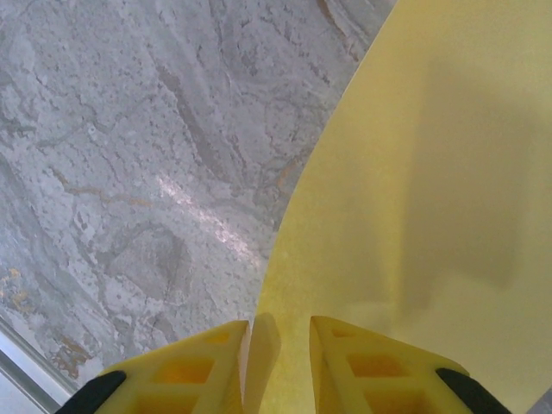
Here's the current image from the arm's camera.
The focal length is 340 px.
> What's the distance from my viewpoint to the surface at (280, 247) in mm?
Looking through the camera, the surface at (280, 247) is about 116 millimeters away.
> Depth-wise, the surface at (15, 50) or the surface at (382, 354): which comes first?
Out of the surface at (15, 50) and the surface at (382, 354), closest to the camera is the surface at (382, 354).
> how far away is the surface at (389, 98) from the camera in this shot
I need it in mm.
The range from the camera to the surface at (389, 98) is 101 millimeters.
> Checking: how far is the surface at (34, 319) from my camera right now in mm?
The camera is separated from the surface at (34, 319) by 146 millimeters.
